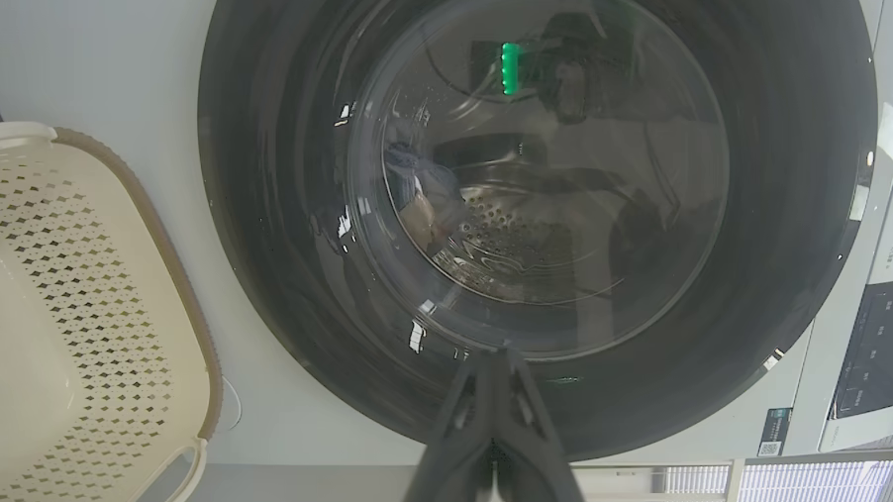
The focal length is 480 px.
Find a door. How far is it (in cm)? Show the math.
Location: (269, 227)
Edge pixels: (207, 195), (851, 195)
Size in the image = 851 - 207 = 644 px
True size: about 47.1 cm
Distance = focal length * true size / size in the image = 480 * 47.1 / 644 = 35.1 cm
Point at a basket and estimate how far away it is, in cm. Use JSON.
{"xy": [22, 346], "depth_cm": 42.8}
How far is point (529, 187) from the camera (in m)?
0.391
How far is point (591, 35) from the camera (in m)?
0.333
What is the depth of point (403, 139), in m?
0.378
